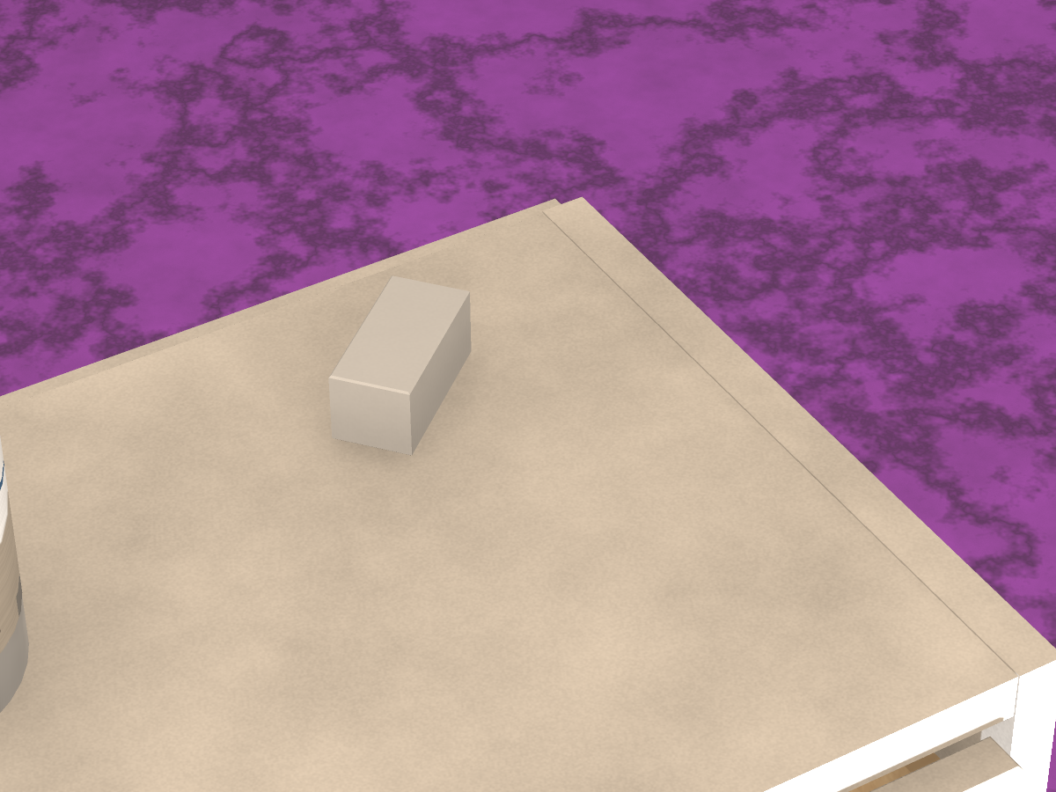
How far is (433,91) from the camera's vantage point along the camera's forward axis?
3.07m

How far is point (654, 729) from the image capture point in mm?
694

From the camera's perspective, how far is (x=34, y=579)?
0.73 metres

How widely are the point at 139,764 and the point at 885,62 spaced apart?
2.48 m

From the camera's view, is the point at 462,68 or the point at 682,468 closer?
the point at 682,468

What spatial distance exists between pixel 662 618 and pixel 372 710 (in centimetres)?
6.8

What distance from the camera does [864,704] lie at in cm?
69.9

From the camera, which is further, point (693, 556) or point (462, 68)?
point (462, 68)

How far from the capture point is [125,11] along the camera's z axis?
3182 mm

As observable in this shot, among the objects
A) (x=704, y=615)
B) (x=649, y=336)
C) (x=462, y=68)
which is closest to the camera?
(x=704, y=615)

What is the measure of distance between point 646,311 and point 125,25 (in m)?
2.42

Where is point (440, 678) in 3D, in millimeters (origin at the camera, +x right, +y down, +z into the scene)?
(-19, 60, 706)

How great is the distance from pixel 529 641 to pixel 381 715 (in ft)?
0.13

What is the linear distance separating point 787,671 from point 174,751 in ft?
0.43

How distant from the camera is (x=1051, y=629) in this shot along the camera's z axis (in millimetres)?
2502

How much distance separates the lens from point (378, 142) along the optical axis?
118.47 inches

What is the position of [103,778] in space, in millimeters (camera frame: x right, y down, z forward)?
(-88, 79, 684)

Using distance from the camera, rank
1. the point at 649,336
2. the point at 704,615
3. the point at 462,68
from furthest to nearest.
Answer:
the point at 462,68 → the point at 649,336 → the point at 704,615

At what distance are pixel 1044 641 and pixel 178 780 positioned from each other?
18.8 centimetres

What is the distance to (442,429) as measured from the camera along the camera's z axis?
2.528 ft

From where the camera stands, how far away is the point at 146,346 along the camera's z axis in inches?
31.33

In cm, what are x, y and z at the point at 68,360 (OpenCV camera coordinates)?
(-38.5, -3.0, 276.5)
